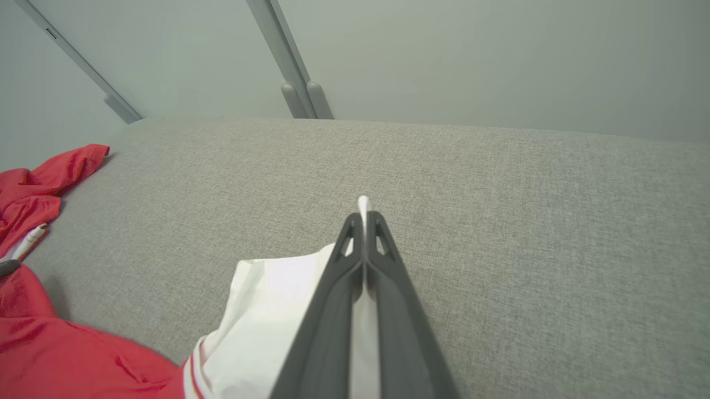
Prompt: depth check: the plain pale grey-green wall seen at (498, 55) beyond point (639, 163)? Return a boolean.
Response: true

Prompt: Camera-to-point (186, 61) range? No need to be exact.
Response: 27 inches

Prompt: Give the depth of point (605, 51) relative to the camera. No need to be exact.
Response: 13 inches

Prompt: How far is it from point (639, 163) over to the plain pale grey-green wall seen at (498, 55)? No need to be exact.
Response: 12 inches

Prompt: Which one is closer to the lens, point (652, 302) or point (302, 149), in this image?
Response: point (652, 302)

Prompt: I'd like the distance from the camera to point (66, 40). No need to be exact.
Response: 33 inches

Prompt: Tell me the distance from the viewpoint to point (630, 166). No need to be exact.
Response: 7 inches

